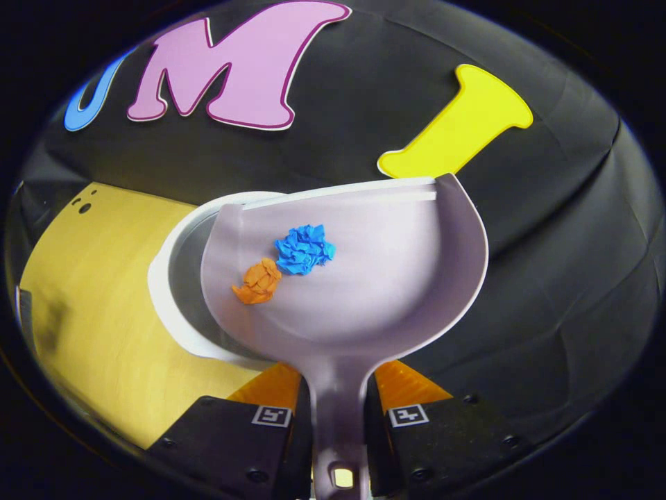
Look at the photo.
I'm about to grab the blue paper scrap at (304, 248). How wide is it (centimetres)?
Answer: 4.5 centimetres wide.
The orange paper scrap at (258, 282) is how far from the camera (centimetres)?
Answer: Around 16.9 centimetres.
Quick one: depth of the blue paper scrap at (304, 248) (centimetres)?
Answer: It's roughly 16.9 centimetres from the lens.
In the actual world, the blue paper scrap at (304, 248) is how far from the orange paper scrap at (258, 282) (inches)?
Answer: Roughly 1.9 inches.
